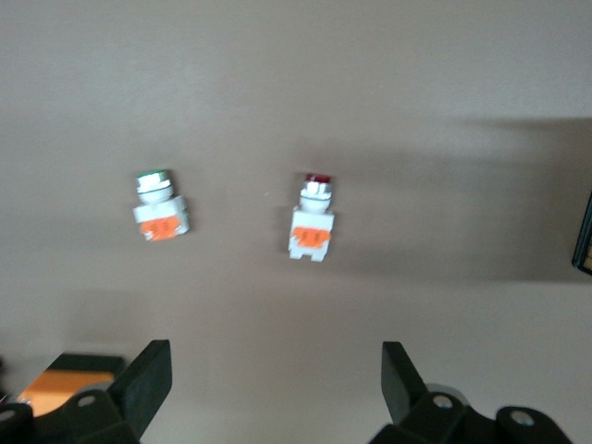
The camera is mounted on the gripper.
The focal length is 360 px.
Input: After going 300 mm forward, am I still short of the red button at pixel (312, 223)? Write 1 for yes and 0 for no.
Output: 0
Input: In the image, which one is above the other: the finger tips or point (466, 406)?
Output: the finger tips
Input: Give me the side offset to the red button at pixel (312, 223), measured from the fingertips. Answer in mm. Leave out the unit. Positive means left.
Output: -22
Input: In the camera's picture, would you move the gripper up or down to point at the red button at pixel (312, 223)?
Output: up
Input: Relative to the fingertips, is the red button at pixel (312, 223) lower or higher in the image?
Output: higher
